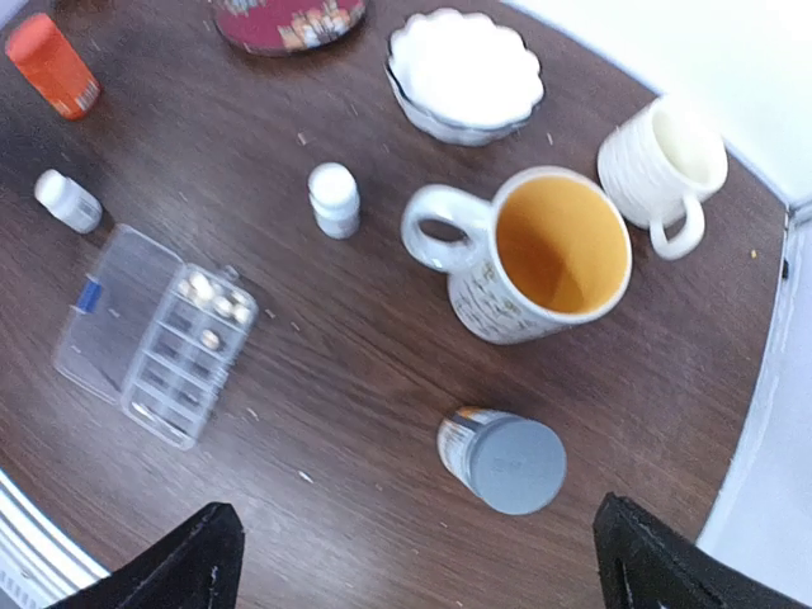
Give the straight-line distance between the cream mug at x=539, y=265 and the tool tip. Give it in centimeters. The cream mug at x=539, y=265 sits 26.4 centimeters from the gripper's fingertips.
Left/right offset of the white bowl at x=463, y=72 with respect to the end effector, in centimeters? The lateral shift required before the jaws line up with the white bowl at x=463, y=72 is 4.5 centimeters to the right.
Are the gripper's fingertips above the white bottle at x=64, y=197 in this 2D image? No.
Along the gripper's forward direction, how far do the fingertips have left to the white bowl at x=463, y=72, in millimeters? The remaining forward travel before the fingers are even with the white bowl at x=463, y=72 is 350 millimeters.
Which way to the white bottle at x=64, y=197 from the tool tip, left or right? To bring the tool in line with the white bottle at x=64, y=197, nudge it left.
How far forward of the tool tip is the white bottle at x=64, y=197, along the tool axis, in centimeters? The forward distance from the fingertips along the approach axis to the white bottle at x=64, y=197 is 20.6 centimeters.
